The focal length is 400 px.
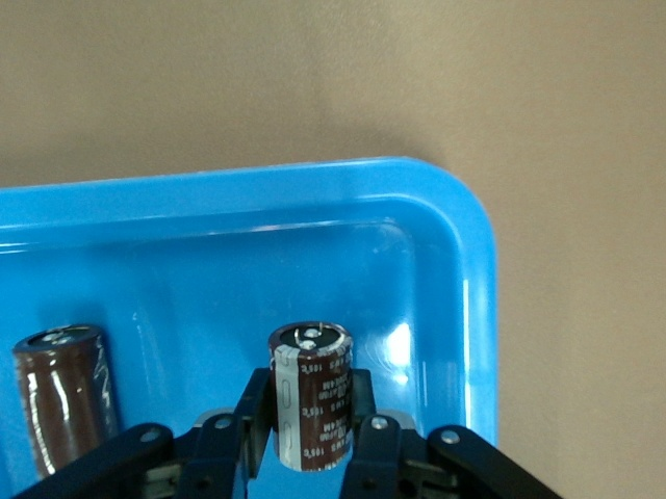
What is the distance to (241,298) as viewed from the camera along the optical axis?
17.3 cm

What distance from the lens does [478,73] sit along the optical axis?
158 mm

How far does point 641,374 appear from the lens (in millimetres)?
180

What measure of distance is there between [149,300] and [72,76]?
9.5 centimetres

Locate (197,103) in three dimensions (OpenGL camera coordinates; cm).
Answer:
(-5.6, 6.0, -16.1)

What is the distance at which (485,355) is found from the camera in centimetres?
14.4

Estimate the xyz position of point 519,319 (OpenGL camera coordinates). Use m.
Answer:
(0.080, -0.029, -0.176)

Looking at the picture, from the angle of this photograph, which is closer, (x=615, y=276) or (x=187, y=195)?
(x=187, y=195)

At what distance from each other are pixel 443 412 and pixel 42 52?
216 millimetres

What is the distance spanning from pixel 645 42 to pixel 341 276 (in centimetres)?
15.0

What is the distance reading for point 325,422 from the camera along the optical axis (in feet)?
0.457

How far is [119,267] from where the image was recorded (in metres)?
0.171

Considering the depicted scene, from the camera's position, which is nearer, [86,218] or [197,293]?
[86,218]

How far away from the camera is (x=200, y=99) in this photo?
16.0cm

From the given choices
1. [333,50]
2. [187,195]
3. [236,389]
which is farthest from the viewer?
[236,389]

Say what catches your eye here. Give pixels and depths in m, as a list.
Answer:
- electrolytic capacitor (310,400): 0.137 m

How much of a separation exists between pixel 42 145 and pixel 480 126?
179 millimetres

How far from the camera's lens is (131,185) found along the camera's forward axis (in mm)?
135
